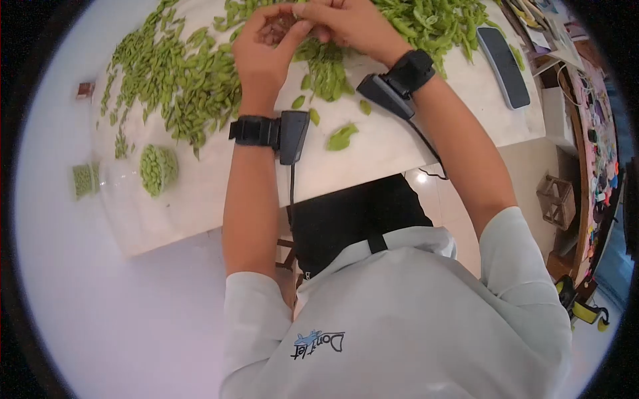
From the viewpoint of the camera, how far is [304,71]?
0.236 meters

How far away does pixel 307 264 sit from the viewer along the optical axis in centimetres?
41.6

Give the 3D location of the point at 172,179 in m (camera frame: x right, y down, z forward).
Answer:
(-0.281, -0.052, 0.288)

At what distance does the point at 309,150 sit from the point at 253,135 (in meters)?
0.081

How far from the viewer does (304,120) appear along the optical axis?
244 mm

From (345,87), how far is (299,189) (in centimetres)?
16.0

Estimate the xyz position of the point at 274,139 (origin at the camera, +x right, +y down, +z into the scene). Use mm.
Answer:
(-65, -85, 233)

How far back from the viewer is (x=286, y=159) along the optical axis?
250 millimetres

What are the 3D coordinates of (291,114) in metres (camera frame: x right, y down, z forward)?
(-0.047, -0.121, 0.240)

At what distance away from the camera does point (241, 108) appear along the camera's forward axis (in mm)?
207

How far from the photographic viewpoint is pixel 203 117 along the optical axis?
266mm

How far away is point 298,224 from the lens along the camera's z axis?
42.0 centimetres

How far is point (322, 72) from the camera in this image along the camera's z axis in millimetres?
230

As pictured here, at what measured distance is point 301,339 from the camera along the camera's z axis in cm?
21.5
